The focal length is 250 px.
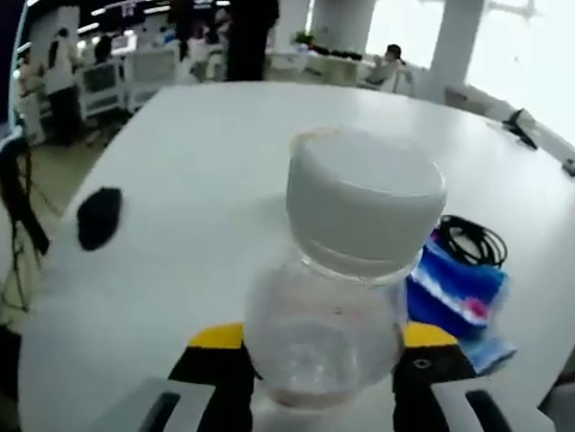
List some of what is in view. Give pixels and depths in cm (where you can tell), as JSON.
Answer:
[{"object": "clear plastic bottle", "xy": [325, 299]}, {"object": "white table", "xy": [207, 167], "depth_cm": 37.7}, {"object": "coiled black cable", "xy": [473, 241]}, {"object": "blue packet", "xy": [459, 293], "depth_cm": 19.4}]

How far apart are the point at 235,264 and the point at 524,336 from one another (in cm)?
32.8

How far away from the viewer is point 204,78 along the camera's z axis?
290.5 cm

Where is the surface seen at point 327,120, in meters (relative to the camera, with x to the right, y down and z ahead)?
(0.094, -0.234, 0.590)

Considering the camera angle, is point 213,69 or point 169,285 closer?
point 169,285

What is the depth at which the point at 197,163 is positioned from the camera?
38.6 cm

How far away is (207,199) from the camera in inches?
12.49

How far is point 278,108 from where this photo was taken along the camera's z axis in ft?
2.106

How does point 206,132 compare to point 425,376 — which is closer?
point 425,376

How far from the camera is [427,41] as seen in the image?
2452 mm

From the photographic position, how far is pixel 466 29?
5.854 ft

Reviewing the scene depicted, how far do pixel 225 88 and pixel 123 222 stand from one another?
0.718 m

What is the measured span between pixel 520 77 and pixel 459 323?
278.5 cm

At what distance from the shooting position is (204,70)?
9.266ft

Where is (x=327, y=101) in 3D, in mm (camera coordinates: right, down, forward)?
(120, -365, 748)

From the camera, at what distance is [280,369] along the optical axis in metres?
0.077

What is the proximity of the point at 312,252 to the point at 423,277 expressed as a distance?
0.192 meters

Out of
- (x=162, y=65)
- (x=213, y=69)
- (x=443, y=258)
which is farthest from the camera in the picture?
(x=213, y=69)
